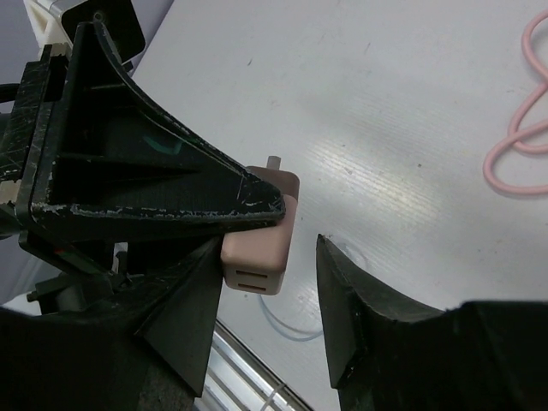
1. Let me know the depth of the point at (322, 65). Answer in cm. Reply in plain English.
The point at (322, 65) sits 42.8cm from the camera.
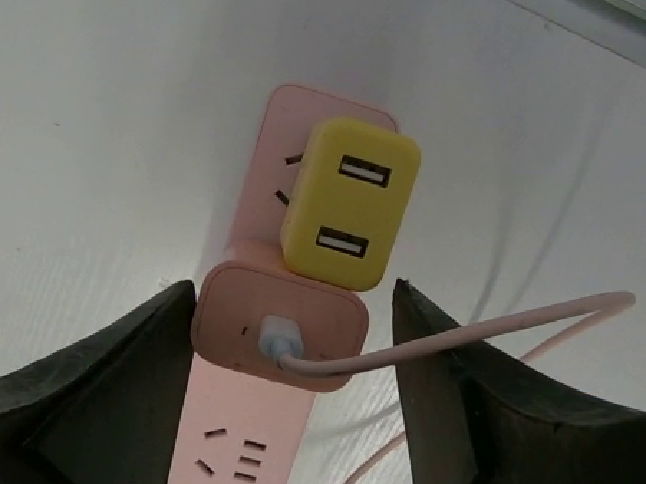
2. Let me know the depth of the point at (221, 401). Answer in cm. Reply in plain English.
The point at (221, 401) sits 19.1cm from the camera.
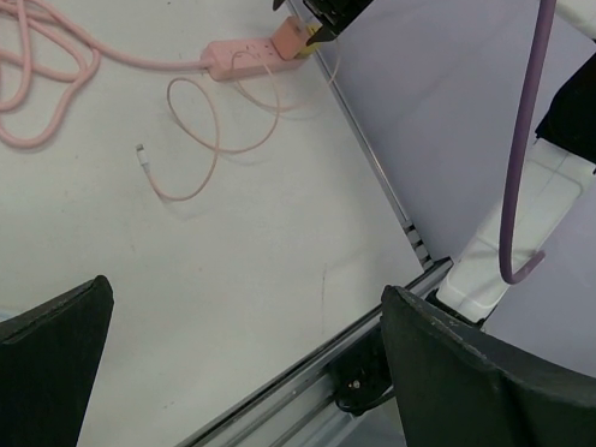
3. Let me know the depth of the point at (268, 314). Answer in cm. Reply in plain English.
The point at (268, 314) sits 52.7cm from the camera.
